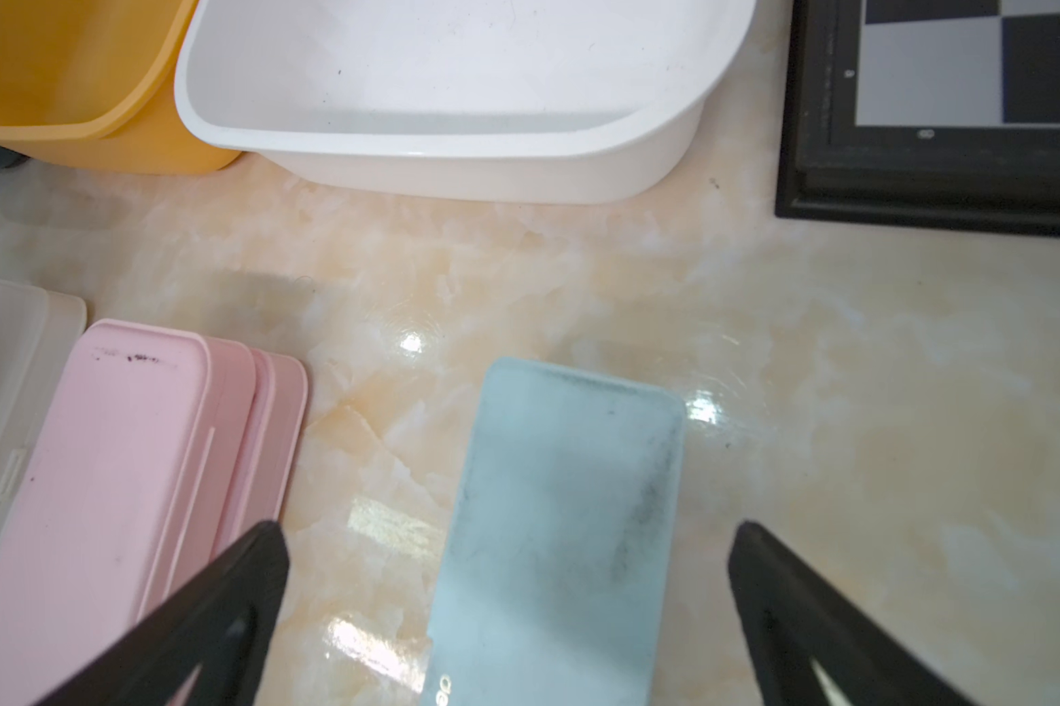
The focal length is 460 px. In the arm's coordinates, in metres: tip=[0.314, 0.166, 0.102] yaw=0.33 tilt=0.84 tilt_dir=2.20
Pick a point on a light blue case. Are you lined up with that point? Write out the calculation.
Light blue case: pixel (548, 599)
Spot straight below the gripper: (556, 531)
Offset right in the image ~ -0.003 m
Offset up in the image ~ -0.017 m
Image right, in the arm's axes = (cos(yaw), sin(yaw)) = (cos(0.33), sin(0.33)) = (0.946, 0.324)
Image up, in the arm's axes = (-sin(yaw), cos(yaw)) = (-0.324, 0.946)
Move = offset right * image right + offset up * image up = -0.003 * (0.946, 0.324) + (-0.017) * (-0.324, 0.946) = (0.003, -0.017) m
Target = tip + move = (0.314, 0.166) + (0.003, -0.017) = (0.317, 0.149) m
Distance to move = sqrt(0.003**2 + (-0.017)**2) = 0.017 m
Lined up (within 0.02 m)? 0.017 < 0.02, so yes
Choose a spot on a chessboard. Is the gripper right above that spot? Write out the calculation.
Chessboard: pixel (983, 87)
Spot straight below the gripper: (556, 531)
Offset right in the image ~ 0.135 m
Offset up in the image ~ 0.120 m
Image right, in the arm's axes = (cos(yaw), sin(yaw)) = (cos(0.33), sin(0.33)) = (0.946, 0.324)
Image up, in the arm's axes = (-sin(yaw), cos(yaw)) = (-0.324, 0.946)
Move = offset right * image right + offset up * image up = 0.135 * (0.946, 0.324) + 0.120 * (-0.324, 0.946) = (0.089, 0.157) m
Target = tip + move = (0.314, 0.166) + (0.089, 0.157) = (0.403, 0.323) m
Distance to move = sqrt(0.089**2 + 0.157**2) = 0.180 m
Lined up (within 0.02 m)? 0.180 >= 0.02, so no
